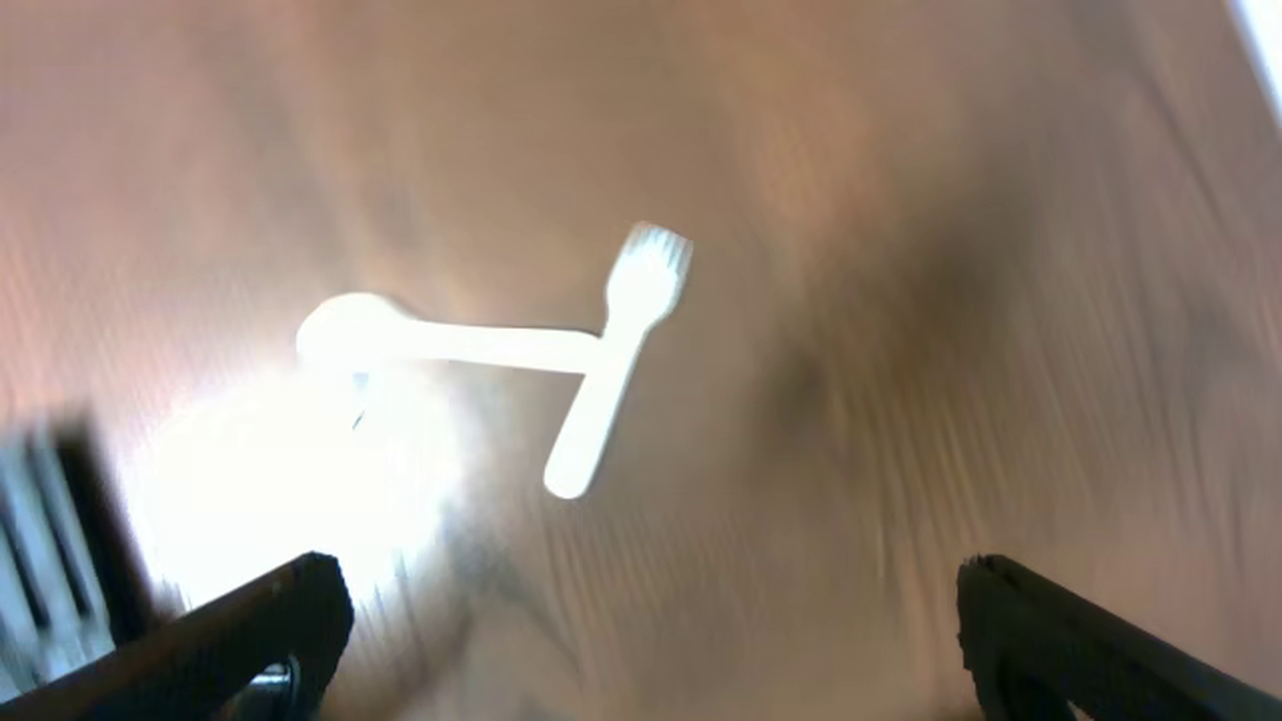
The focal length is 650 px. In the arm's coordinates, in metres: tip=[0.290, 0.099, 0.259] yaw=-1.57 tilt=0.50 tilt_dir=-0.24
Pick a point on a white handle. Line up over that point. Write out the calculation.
White handle: pixel (589, 421)
Going straight down, the gripper lands at: (580, 436)
Gap right in the picture ≈ 0.005 m
Gap up in the picture ≈ 0.008 m
Picture right, in the arm's axes = (cos(yaw), sin(yaw)) = (cos(-1.57), sin(-1.57)) = (0.001, -1.000)
Picture up, in the arm's axes = (-sin(yaw), cos(yaw)) = (1.000, 0.001)
Move = gap right × picture right + gap up × picture up = 0.005 × (0.001, -1.000) + 0.008 × (1.000, 0.001) = (0.008, -0.005) m
Goal = tip + move = (0.290, 0.099) + (0.008, -0.005) = (0.298, 0.094) m
Length of the move = √(0.008² + (-0.005)²) = 0.009 m
Lined up before the move (within 0.02 m)? 0.009 < 0.02, so yes
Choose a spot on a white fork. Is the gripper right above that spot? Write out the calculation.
White fork: pixel (648, 277)
Going straight down, the gripper lands at: (580, 436)
Gap right in the picture ≈ 0.037 m
Gap up in the picture ≈ 0.090 m
Picture right, in the arm's axes = (cos(yaw), sin(yaw)) = (cos(-1.57), sin(-1.57)) = (0.001, -1.000)
Picture up, in the arm's axes = (-sin(yaw), cos(yaw)) = (1.000, 0.001)
Move = gap right × picture right + gap up × picture up = 0.037 × (0.001, -1.000) + 0.090 × (1.000, 0.001) = (0.090, -0.037) m
Goal = tip + move = (0.290, 0.099) + (0.090, -0.037) = (0.380, 0.062) m
Length of the move = √(0.090² + (-0.037)²) = 0.097 m
Lined up (within 0.02 m)? 0.097 ≥ 0.02, so no
